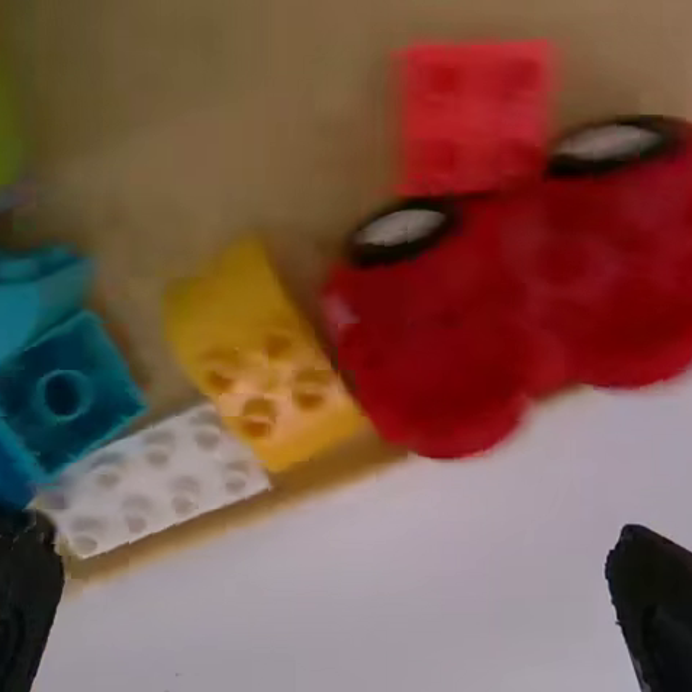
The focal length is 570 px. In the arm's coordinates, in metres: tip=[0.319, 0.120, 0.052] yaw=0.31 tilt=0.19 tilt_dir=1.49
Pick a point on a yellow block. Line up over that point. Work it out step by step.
Yellow block: pixel (261, 354)
Where the gripper would land: (312, 417)
Offset right in the image ≈ -0.013 m
Offset up in the image ≈ 0.018 m
Image right, in the arm's axes = (cos(yaw), sin(yaw)) = (cos(0.31), sin(0.31)) = (0.952, 0.305)
Image up, in the arm's axes = (-sin(yaw), cos(yaw)) = (-0.305, 0.952)
Move = offset right × image right + offset up × image up = -0.013 × (0.952, 0.305) + 0.018 × (-0.305, 0.952) = (-0.018, 0.013) m
Target = tip + move = (0.319, 0.120) + (-0.018, 0.013) = (0.301, 0.133) m
Distance to move = √((-0.018)² + 0.013²) = 0.022 m
Lined up before the move (within 0.02 m)? 0.022 ≥ 0.02, so no
